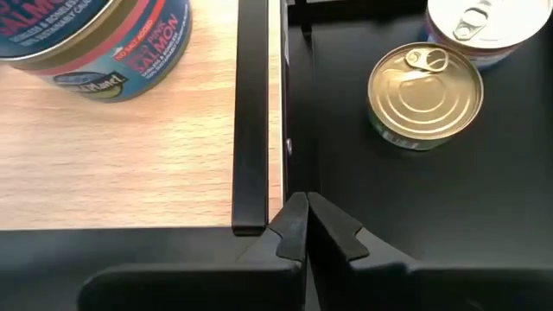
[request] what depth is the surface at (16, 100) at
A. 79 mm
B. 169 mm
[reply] B.
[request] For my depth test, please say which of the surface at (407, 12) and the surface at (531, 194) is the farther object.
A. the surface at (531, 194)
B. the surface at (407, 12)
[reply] B.
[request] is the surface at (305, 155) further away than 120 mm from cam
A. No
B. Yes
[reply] B.
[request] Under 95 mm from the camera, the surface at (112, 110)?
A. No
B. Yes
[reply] A.
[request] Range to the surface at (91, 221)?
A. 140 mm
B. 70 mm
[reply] A.
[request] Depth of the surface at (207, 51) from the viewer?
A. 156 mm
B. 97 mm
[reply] A.
